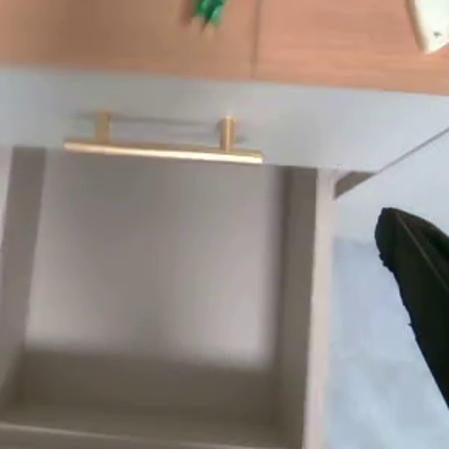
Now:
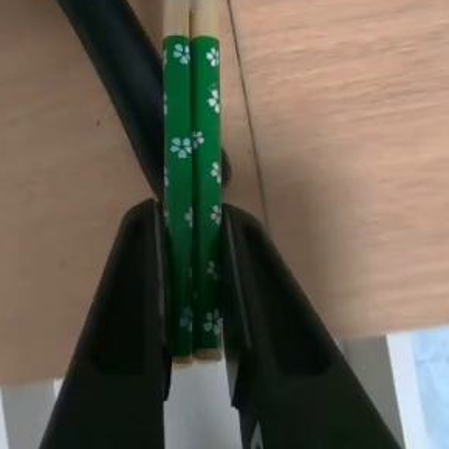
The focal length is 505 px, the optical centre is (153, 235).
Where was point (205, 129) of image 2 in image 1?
out of view
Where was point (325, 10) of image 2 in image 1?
out of view
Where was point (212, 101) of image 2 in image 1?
out of view
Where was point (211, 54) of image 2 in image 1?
out of view
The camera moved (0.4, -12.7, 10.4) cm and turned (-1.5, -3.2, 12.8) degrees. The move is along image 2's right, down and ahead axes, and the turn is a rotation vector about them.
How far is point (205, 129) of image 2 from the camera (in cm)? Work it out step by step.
In image 1: out of view, so can't triangulate
Estimated depth: about 12.7 cm
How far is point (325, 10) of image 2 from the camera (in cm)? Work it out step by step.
In image 1: out of view, so can't triangulate
Estimated depth: about 14.6 cm
